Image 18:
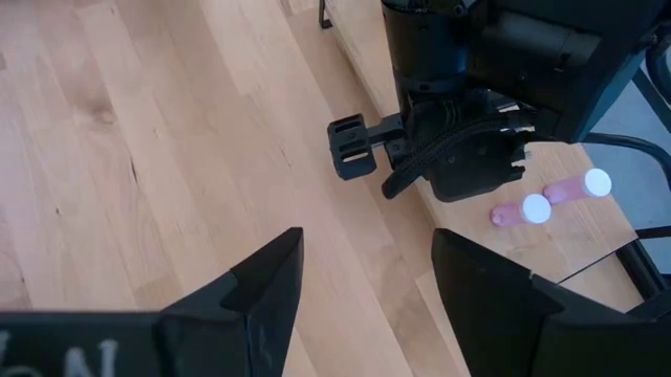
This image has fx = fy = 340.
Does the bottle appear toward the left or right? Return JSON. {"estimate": "right"}
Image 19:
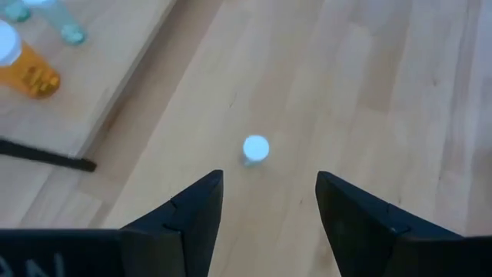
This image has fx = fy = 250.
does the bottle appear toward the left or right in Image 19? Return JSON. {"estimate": "left"}
